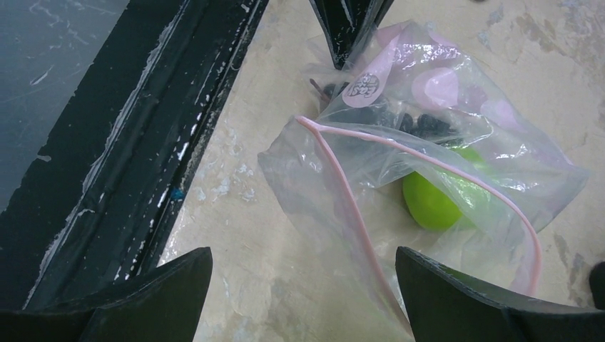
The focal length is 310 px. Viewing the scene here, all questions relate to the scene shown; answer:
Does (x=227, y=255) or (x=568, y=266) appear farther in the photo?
(x=568, y=266)

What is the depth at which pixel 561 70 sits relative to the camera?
36.9 cm

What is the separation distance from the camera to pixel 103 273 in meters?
0.250

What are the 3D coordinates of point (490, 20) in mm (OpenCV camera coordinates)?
(222, -188, 372)

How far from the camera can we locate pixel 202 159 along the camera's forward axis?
0.287 m

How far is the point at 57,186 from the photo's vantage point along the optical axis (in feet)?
0.842

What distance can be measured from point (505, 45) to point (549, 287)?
0.897 ft

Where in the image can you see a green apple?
(431,203)

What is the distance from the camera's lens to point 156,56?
0.295 metres

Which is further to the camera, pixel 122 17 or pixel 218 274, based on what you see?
pixel 122 17

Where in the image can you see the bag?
[399, 157]

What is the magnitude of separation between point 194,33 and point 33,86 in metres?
0.150

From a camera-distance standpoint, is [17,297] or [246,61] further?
[246,61]

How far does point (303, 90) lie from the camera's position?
1.040ft

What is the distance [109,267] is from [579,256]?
0.448 m

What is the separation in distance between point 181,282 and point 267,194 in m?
0.187

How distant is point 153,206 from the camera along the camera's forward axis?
0.268 m

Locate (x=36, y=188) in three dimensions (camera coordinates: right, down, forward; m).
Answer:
(-0.225, 0.011, 0.254)

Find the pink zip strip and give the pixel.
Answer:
[357, 214]

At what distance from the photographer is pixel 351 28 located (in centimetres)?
21.6
